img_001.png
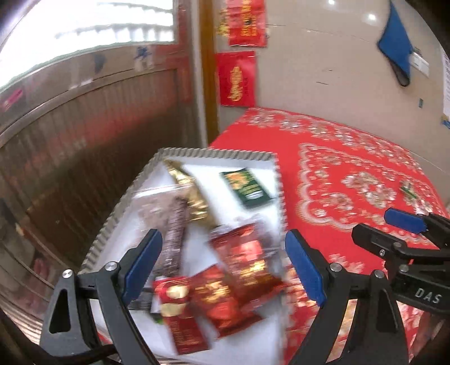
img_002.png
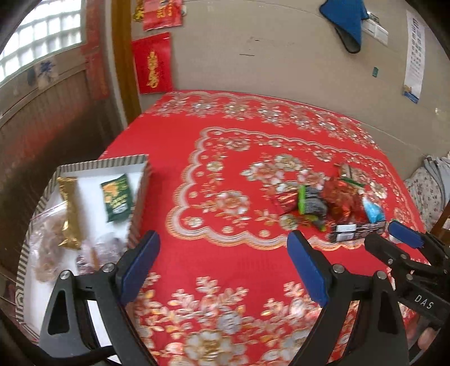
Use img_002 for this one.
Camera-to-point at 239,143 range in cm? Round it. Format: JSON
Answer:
{"answer_cm": 35}
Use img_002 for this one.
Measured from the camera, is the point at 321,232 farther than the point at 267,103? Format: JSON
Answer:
{"answer": false}
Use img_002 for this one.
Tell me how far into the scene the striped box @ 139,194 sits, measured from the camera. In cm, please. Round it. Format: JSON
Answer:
{"answer_cm": 21}
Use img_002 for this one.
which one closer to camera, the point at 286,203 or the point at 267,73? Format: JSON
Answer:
{"answer": "point at 286,203"}
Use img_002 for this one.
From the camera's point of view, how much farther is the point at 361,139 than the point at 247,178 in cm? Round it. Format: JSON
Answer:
{"answer_cm": 15}
